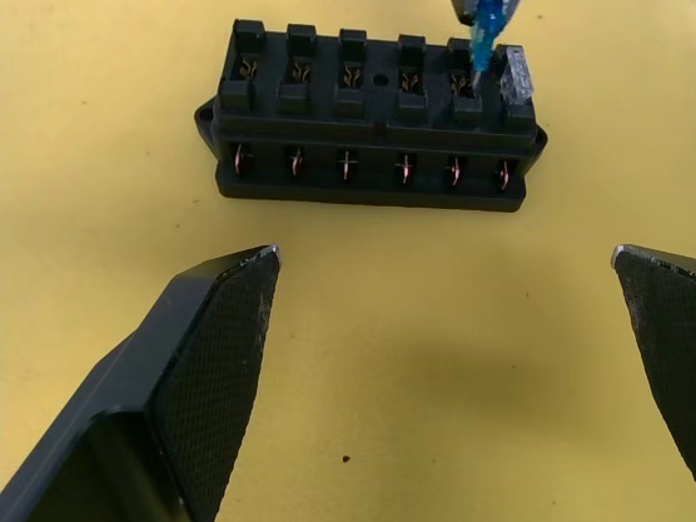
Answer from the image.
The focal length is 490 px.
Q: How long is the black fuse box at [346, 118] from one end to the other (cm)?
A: 9.7 cm.
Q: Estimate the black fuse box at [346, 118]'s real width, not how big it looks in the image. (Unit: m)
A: 0.047 m.
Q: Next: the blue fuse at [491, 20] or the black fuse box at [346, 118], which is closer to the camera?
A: The blue fuse.
